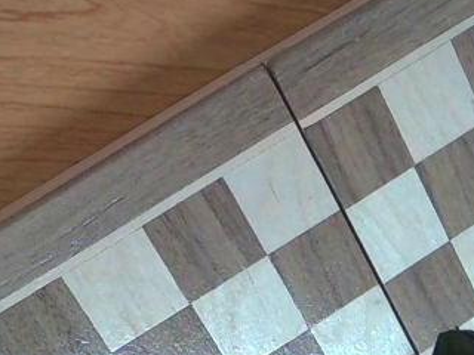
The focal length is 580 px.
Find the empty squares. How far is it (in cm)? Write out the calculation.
Pixel: (285, 289)
Edges: (214, 339), (287, 292)
Size in pixels = sqrt((287 - 214)^2 + (339 - 292)^2) = 87 px
True size ≈ 2.9 cm
Depth = focal length * true size / size in pixels = 580 * 2.9 / 87 = 19.3 cm
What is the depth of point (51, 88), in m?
0.20
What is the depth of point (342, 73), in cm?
18.4
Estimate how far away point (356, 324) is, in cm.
19.7
